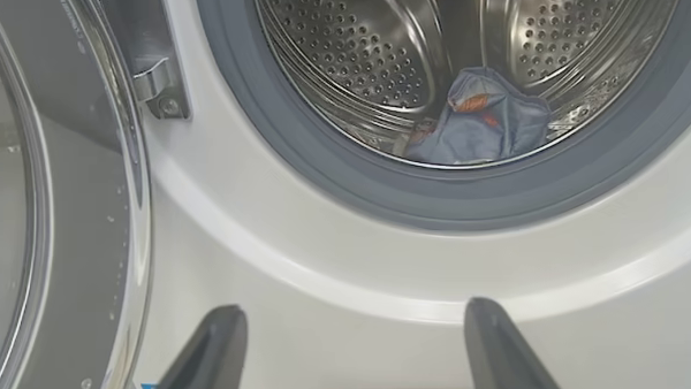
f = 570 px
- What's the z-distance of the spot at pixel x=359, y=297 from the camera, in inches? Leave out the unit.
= 17.6
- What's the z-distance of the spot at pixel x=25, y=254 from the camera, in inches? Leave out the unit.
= 10.6
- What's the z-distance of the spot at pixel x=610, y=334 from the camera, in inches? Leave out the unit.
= 17.1
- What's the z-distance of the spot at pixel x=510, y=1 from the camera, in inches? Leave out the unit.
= 26.2
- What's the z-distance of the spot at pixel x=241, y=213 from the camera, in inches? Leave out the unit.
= 16.6
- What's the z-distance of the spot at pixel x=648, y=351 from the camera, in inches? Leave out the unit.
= 17.4
